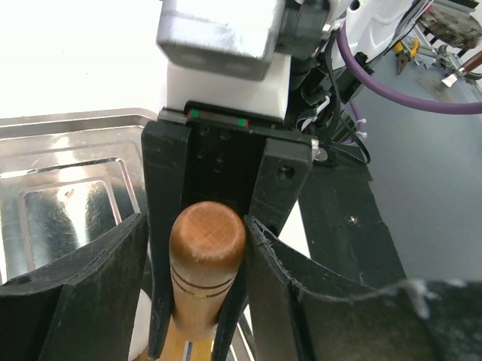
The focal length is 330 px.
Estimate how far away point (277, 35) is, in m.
0.111
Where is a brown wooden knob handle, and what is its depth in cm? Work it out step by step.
Location: (208, 229)
Edges: (171, 271), (237, 271)
Span in the image = 237 - 171 = 66 px
Physical span ≈ 2.4 cm
Distance from the camera = focal length * physical span / span in the image = 330 * 2.4 / 66 = 12.0 cm
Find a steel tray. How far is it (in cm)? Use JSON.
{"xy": [24, 184], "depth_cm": 32.9}
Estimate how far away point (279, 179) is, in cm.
14.6
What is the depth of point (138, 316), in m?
0.287
